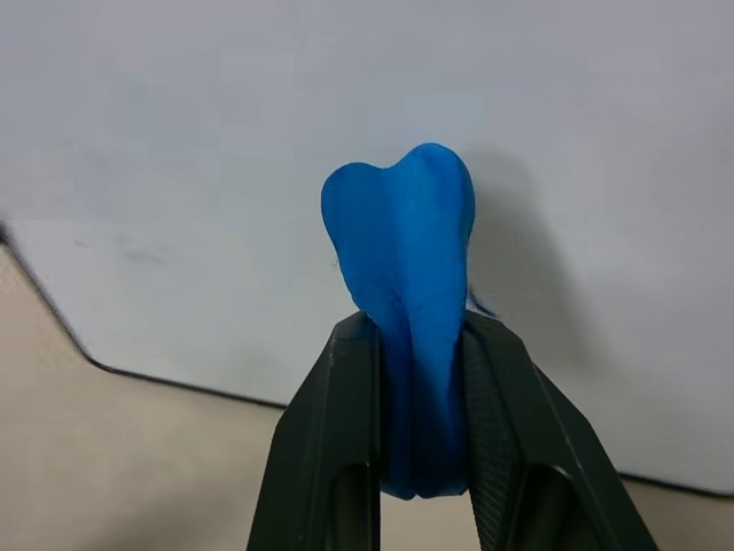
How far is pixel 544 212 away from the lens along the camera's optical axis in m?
0.100

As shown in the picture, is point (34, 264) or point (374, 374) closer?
point (374, 374)

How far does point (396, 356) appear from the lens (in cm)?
7.9

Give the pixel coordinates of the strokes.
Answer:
[483, 307]

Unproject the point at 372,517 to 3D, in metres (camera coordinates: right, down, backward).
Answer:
(0.002, 0.033, -0.062)

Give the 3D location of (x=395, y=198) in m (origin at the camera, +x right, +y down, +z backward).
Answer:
(0.007, -0.015, -0.091)

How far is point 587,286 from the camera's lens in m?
0.108

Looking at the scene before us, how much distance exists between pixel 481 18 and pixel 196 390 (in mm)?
195

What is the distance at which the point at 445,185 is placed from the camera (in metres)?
0.088

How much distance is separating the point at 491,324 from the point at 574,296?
0.041 m

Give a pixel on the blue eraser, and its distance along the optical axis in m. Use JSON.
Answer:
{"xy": [407, 253], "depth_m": 0.085}

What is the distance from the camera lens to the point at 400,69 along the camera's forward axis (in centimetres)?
9.0

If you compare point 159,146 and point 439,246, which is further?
point 159,146

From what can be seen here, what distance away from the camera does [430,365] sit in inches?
3.02

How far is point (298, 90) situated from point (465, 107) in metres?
0.036

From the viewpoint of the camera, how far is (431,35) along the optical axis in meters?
0.083

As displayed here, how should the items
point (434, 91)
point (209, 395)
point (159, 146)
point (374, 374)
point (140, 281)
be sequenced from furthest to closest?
point (209, 395)
point (140, 281)
point (159, 146)
point (434, 91)
point (374, 374)

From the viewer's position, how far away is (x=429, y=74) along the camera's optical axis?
0.089 metres

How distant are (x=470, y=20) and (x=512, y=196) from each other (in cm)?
3.7
